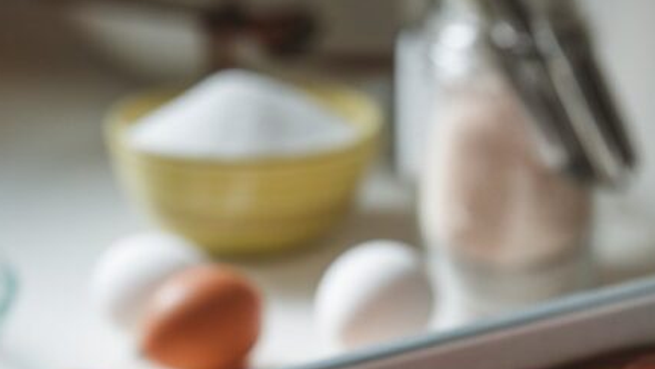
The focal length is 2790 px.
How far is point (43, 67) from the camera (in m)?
1.474
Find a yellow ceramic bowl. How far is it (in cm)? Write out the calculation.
Position in the image: (244, 184)
Edges: (120, 181), (363, 175)
Span in pixels = √((363 - 120)² + (181 - 175)²) = 243 px
Physical span ≈ 10.5 cm
Depth = focal length × physical span / span in pixels = 2790 × 10.5 / 243 = 120.6 cm
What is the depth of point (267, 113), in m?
1.207
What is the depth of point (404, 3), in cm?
136.5
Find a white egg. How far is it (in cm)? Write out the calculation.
Position in the image: (372, 296)
Edges: (316, 328), (426, 266)
Span in pixels = √((426 - 316)² + (328 - 266)²) = 126 px
Physical span ≈ 5.0 cm
Depth = focal length × physical span / span in pixels = 2790 × 5.0 / 126 = 110.7 cm
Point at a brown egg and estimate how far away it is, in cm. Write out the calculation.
Position in the image: (202, 321)
Edges: (141, 353), (260, 293)
Span in pixels = √((260 - 141)² + (353 - 293)²) = 133 px
Physical span ≈ 5.1 cm
Depth = focal length × physical span / span in pixels = 2790 × 5.1 / 133 = 107.0 cm
